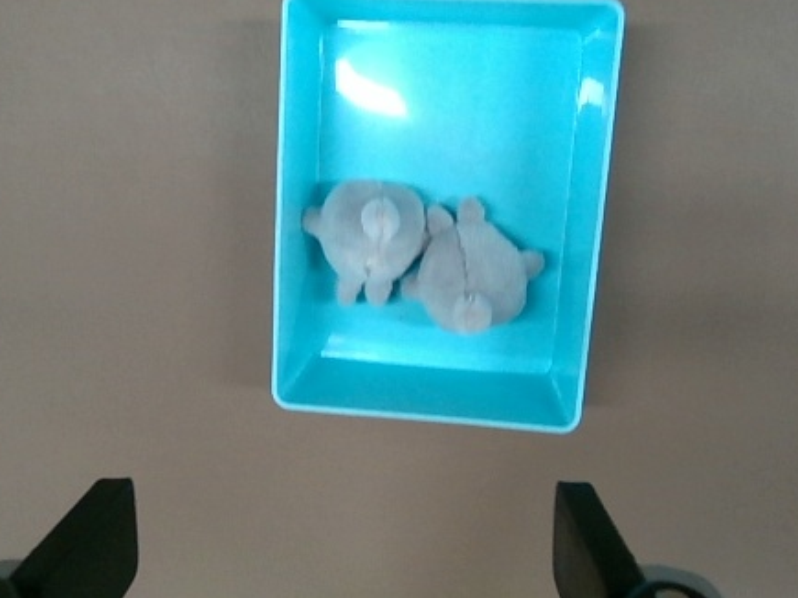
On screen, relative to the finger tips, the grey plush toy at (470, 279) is higher.
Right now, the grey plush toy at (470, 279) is 416 mm from the gripper tips.
